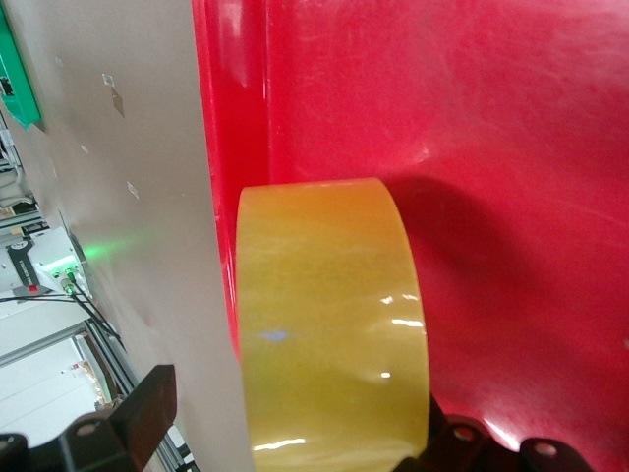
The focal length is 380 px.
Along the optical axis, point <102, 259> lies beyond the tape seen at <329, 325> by 70.9cm.
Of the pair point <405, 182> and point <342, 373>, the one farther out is point <405, 182>.
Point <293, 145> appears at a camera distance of 21.0cm.
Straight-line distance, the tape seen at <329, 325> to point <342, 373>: 1.3cm.
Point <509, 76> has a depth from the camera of 11.8cm.
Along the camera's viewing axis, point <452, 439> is 10.2cm out.
